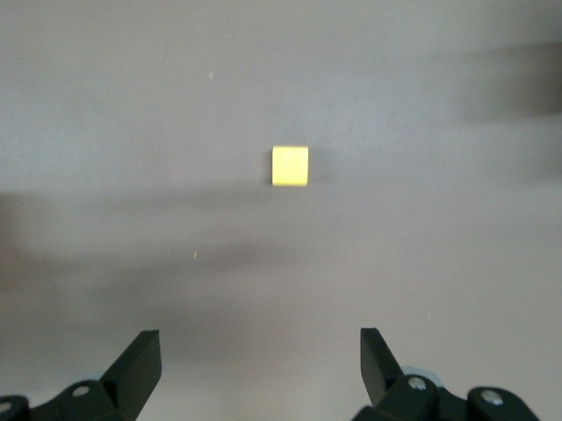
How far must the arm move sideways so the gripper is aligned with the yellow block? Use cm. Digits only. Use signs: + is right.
+2.4

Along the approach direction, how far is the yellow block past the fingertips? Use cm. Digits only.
32.1

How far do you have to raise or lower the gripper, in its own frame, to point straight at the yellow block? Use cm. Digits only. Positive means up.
+7.9

